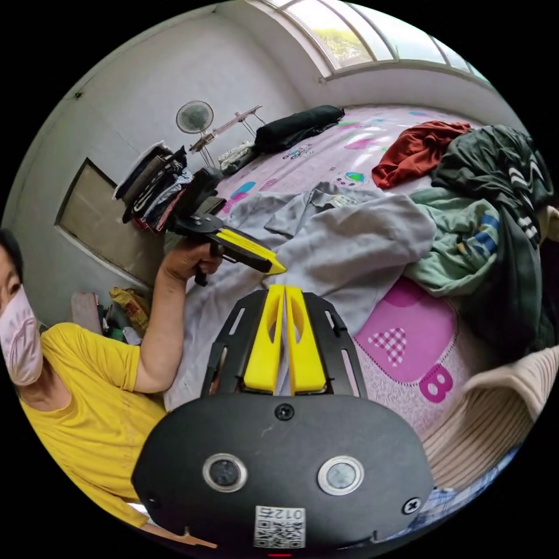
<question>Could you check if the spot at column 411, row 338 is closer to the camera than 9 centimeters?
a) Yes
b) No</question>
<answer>b)</answer>
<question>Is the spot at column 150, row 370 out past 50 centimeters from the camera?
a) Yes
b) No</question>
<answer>b)</answer>
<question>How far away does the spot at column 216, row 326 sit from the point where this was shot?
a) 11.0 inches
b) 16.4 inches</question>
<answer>a)</answer>
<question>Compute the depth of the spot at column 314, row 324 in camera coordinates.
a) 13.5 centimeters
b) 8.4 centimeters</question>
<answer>b)</answer>
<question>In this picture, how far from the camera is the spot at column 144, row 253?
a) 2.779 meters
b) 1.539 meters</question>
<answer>b)</answer>
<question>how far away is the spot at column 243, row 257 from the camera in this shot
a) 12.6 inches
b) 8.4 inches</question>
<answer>b)</answer>
